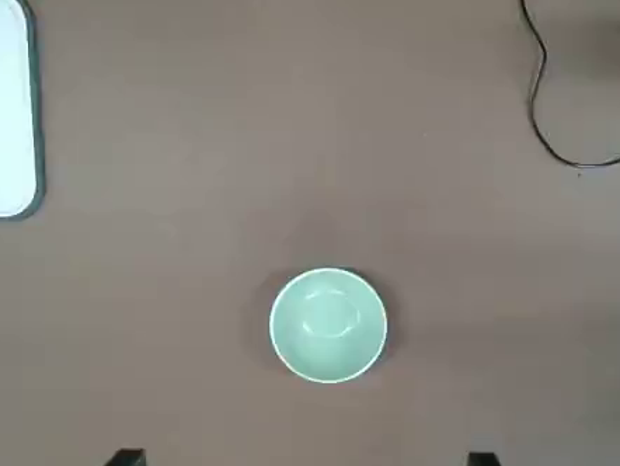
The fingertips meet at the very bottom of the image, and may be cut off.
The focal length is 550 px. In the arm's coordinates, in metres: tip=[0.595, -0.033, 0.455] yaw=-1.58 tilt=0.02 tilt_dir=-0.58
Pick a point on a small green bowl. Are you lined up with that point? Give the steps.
Small green bowl: pixel (328, 315)
Where the gripper would land: (333, 288)
Gap right in the image ≈ -0.005 m
Gap up in the image ≈ -0.030 m
Image right, in the arm's axes = (cos(yaw), sin(yaw)) = (cos(-1.58), sin(-1.58)) = (-0.009, -1.000)
Image up, in the arm's axes = (-sin(yaw), cos(yaw)) = (1.000, -0.009)
Move = gap right × image right + gap up × image up = -0.005 × (-0.009, -1.000) + (-0.030) × (1.000, -0.009) = (-0.030, 0.005) m
Goal = tip + move = (0.595, -0.033) + (-0.030, 0.005) = (0.565, -0.028) m
Length of the move = √((-0.030)² + 0.005²) = 0.030 m
Lined up (within 0.02 m)? 0.030 ≥ 0.02, so no
